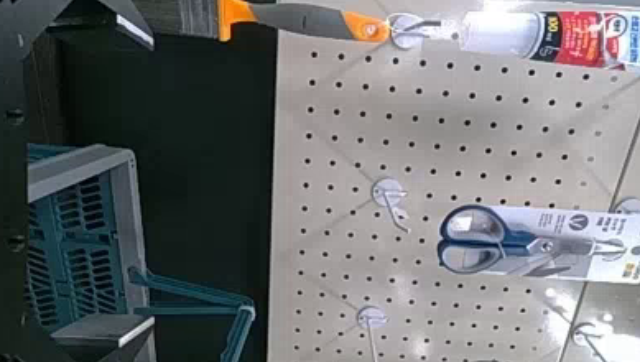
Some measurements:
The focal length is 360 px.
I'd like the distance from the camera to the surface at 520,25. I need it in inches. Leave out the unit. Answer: 10.7
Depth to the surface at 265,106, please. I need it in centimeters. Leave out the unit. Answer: 41.3
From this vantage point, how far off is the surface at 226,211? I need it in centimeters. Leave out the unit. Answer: 45.2
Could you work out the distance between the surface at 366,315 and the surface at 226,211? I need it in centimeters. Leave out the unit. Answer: 22.5
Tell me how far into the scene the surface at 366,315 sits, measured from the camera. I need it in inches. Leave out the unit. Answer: 18.2
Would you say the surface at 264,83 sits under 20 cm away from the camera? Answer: No.
